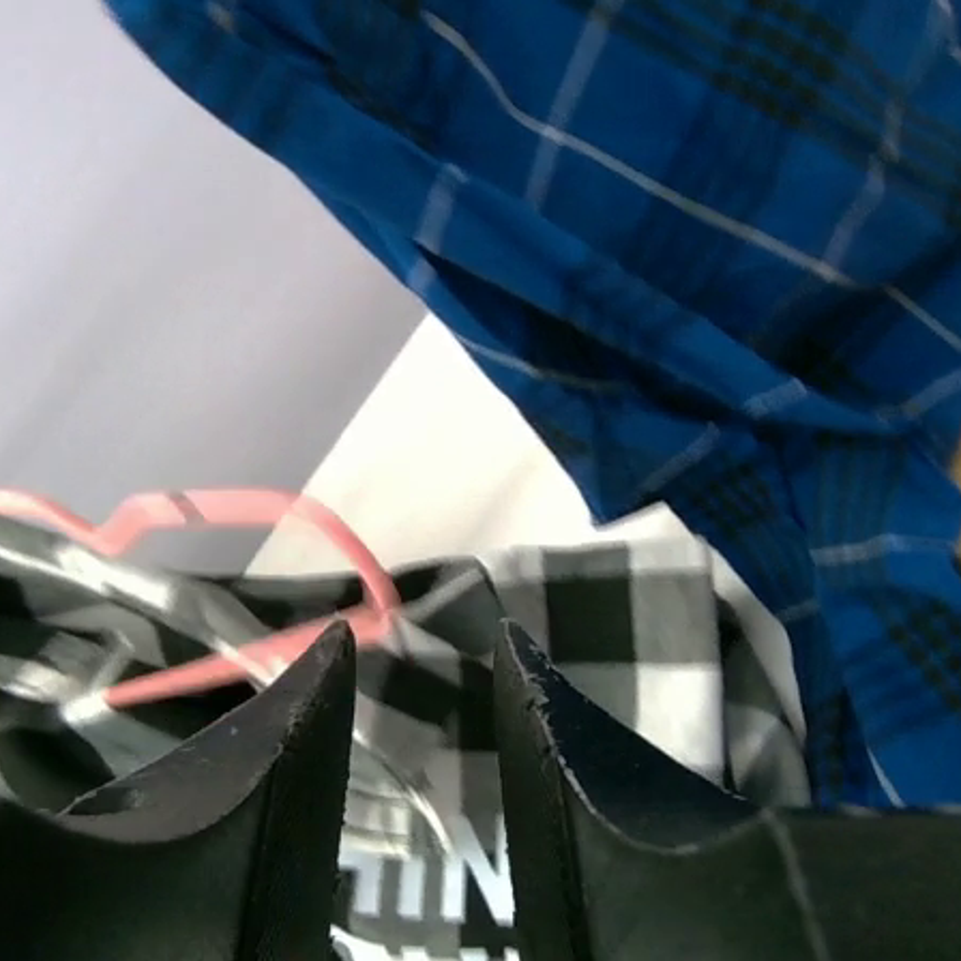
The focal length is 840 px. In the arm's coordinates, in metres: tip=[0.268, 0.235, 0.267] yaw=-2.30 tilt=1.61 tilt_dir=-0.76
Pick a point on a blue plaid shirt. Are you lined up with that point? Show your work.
Blue plaid shirt: at (704, 226)
Going straight down, the gripper lands at: (904, 951)
Offset right in the image ≈ 0.058 m (measured in the arm's xy plane; from this camera angle, the point appears left of the landing spot)
Offset up in the image ≈ 0.199 m
Image right, in the arm's axes = (cos(yaw), sin(yaw)) = (cos(-2.30), sin(-2.30)) = (-0.666, -0.746)
Image up, in the arm's axes = (-sin(yaw), cos(yaw)) = (0.746, -0.666)
Move = offset right × image right + offset up × image up = 0.058 × (-0.666, -0.746) + 0.199 × (0.746, -0.666) = (0.110, -0.176) m
Target = tip + move = (0.268, 0.235) + (0.110, -0.176) = (0.378, 0.059) m
Length of the move = √(0.110² + (-0.176)²) = 0.208 m
Lined up (within 0.02 m)? 0.208 ≥ 0.02, so no
